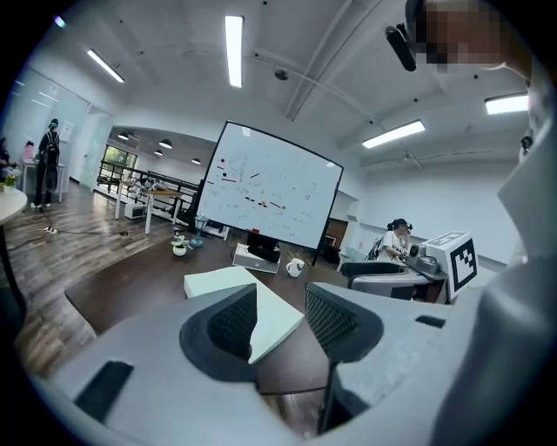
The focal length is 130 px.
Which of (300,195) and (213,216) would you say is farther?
(300,195)

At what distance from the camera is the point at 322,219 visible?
4.015ft

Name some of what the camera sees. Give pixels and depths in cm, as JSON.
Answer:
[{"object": "folder", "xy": [271, 315], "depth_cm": 31.4}]

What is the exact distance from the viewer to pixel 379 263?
189 mm

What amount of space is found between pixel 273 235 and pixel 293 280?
0.53 m

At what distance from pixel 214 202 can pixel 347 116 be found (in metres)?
3.15

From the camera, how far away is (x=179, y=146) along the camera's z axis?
132.62 inches

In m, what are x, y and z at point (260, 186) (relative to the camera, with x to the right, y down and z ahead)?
(-0.168, -0.285, 1.086)

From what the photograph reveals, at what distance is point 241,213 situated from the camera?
1.09 metres

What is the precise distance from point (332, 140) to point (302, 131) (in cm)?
93.0

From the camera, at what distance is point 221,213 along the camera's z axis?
1.05 m

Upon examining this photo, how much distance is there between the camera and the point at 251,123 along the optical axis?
2769 millimetres

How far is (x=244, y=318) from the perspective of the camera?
0.09m

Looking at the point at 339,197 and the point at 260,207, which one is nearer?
the point at 260,207

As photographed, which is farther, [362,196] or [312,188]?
[362,196]

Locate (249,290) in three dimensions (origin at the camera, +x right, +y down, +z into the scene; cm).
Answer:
(-2.6, 5.8, 9.9)

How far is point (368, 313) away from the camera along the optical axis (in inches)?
1.79

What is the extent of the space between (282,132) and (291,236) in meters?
2.97
